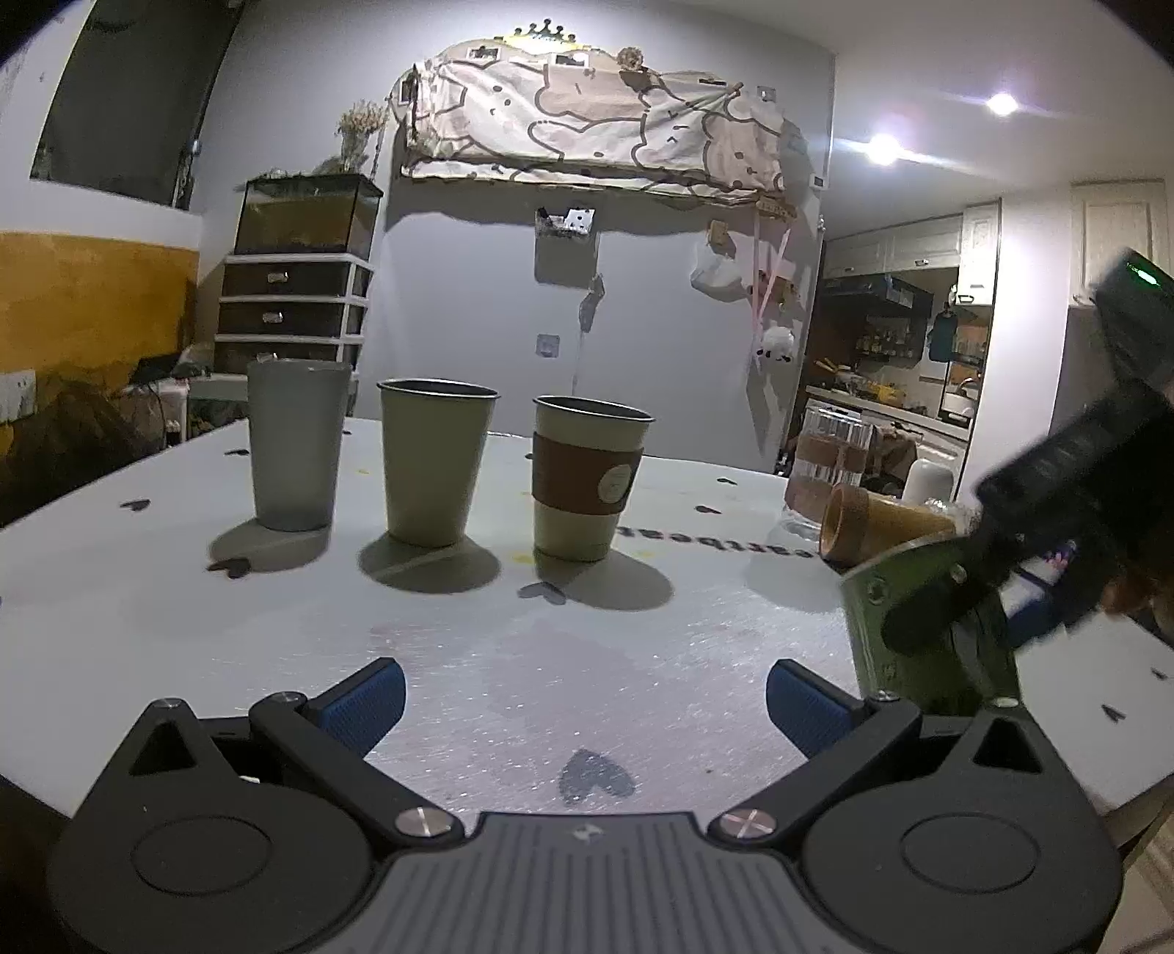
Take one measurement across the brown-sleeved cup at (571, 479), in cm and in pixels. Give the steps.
Physical size ≈ 6.8 cm
Opposite edges: (531, 474), (632, 487)
Apparent size = √((632 − 531)² + (487 − 474)²) = 102 px
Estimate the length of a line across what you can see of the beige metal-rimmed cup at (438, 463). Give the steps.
Physical size ≈ 6.4 cm
Opposite edges: (383, 462), (480, 465)
Apparent size = √((480 − 383)² + (465 − 462)²) = 97 px
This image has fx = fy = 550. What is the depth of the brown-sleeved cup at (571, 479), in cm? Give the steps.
Depth = focal length × physical size / apparent size = 550 × 6.8 / 102 = 36.7 cm
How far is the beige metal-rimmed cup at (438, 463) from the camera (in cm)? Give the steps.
Depth = focal length × physical size / apparent size = 550 × 6.4 / 97 = 36.3 cm
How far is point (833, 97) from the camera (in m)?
1.052
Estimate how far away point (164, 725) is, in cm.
7.0
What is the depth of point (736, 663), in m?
0.276
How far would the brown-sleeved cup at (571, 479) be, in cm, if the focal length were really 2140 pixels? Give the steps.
Depth = focal length × physical size / apparent size = 2140 × 6.8 / 102 = 142.7 cm
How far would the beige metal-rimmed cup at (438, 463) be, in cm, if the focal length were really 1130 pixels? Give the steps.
Depth = focal length × physical size / apparent size = 1130 × 6.4 / 97 = 74.6 cm
